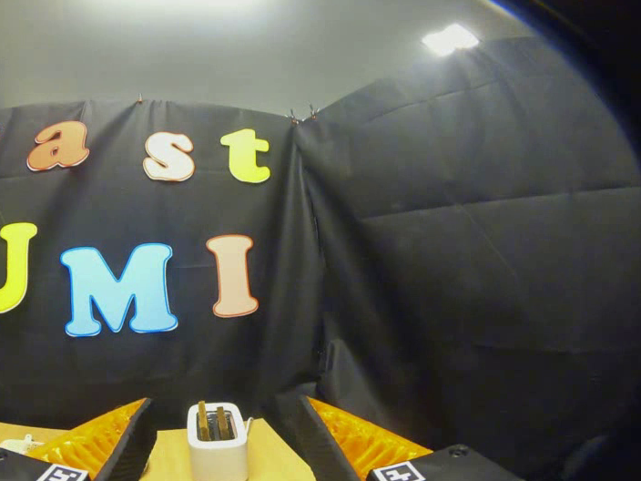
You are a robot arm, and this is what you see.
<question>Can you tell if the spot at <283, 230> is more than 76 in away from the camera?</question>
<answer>No.</answer>
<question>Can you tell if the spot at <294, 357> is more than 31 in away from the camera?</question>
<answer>Yes.</answer>
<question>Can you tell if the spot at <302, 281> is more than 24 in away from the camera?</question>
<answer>Yes.</answer>
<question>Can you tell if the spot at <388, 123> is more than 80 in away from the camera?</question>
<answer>No.</answer>
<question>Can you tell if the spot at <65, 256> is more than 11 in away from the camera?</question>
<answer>Yes.</answer>
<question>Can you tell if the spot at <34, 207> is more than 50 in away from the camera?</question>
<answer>No.</answer>
